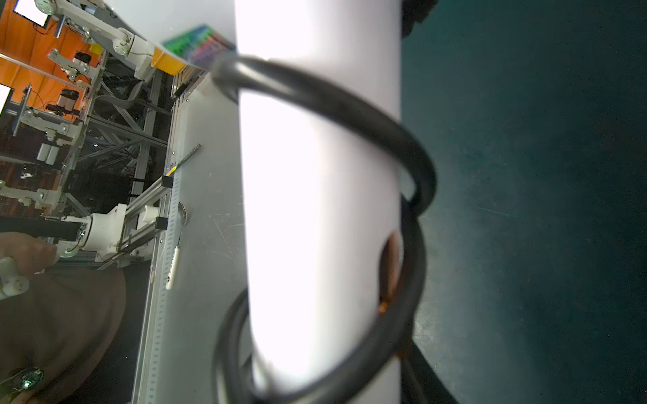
Question: Estimate the camera's range to point x=179, y=117.
Answer: approx. 771 mm

Question: Estimate the camera's range to point x=184, y=376.
Answer: approx. 416 mm

Question: Of point x=540, y=48 and point x=516, y=298, which sits deeper in the scene?
Answer: point x=540, y=48

Question: How far does the camera sit from point x=88, y=382?
Answer: approx. 639 mm

Question: Camera distance of point x=584, y=150?
Answer: approx. 181 mm

Question: Estimate the true distance between point x=88, y=382 and point x=184, y=376.
Answer: approx. 500 mm

